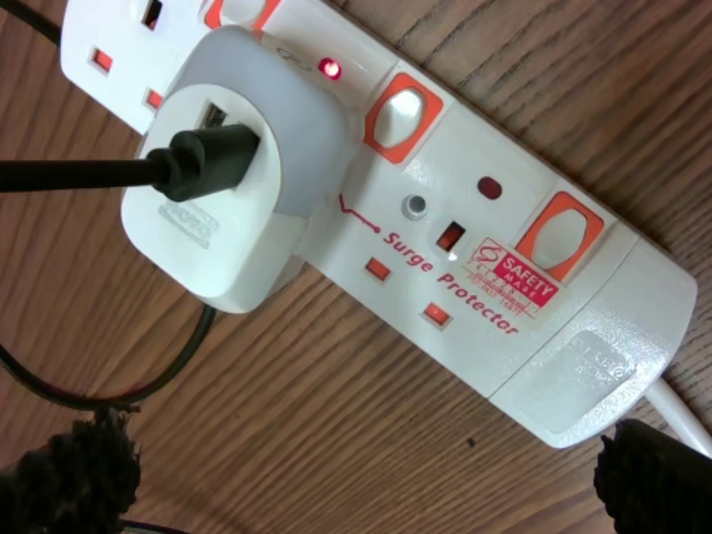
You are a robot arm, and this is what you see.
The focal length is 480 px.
fingertip plane to the white adapter near (223, 242): 0.034 metres
tip-to-strip near (502, 282) offset: 0.034 metres right, 0.011 metres up, 0.049 metres forward
approach-axis distance from the fingertips to the small red light near (331, 68): 0.069 metres
